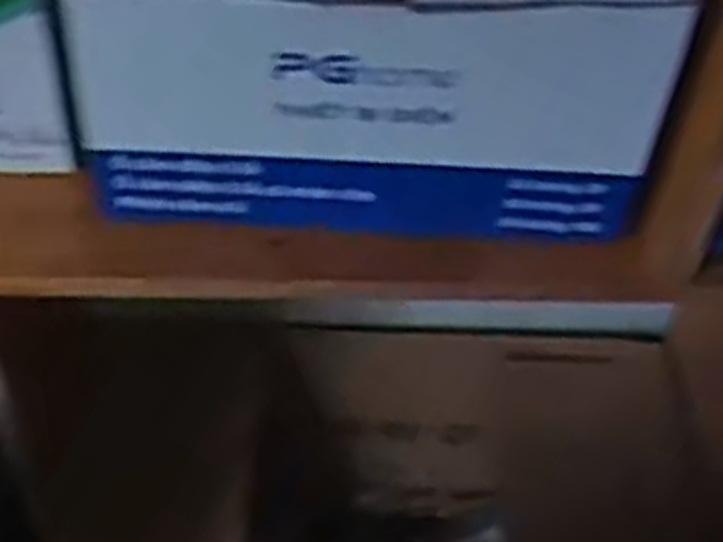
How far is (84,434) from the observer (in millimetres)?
779

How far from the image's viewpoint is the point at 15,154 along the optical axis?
2.090 feet

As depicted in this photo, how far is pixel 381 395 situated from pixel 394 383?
1.5 cm

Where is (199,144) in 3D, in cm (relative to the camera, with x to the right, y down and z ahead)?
(-8.4, -6.5, 58.6)

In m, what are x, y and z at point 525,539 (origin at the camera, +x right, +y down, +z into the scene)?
(0.126, 0.209, 0.888)

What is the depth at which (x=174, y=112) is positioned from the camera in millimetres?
571

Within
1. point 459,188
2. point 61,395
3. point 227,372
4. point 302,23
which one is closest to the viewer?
point 302,23

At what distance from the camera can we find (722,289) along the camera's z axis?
2.135 feet

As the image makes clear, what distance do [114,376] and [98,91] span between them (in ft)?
0.929

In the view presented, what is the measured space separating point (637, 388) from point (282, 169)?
0.459 m

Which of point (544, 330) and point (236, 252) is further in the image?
point (544, 330)

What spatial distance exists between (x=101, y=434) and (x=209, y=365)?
99mm

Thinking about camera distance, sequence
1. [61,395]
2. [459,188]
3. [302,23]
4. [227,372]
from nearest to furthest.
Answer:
[302,23] < [459,188] < [61,395] < [227,372]

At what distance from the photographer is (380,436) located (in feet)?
2.958

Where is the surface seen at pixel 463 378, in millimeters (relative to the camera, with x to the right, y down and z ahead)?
(81, 87, 929)

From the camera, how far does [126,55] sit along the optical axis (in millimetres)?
545

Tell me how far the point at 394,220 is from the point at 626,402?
1.298 ft

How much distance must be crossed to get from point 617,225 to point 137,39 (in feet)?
0.877

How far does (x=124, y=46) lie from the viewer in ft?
1.772

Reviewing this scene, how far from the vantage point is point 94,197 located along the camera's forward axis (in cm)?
61.8

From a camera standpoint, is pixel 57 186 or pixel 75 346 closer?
pixel 57 186

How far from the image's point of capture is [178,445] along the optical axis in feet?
2.679
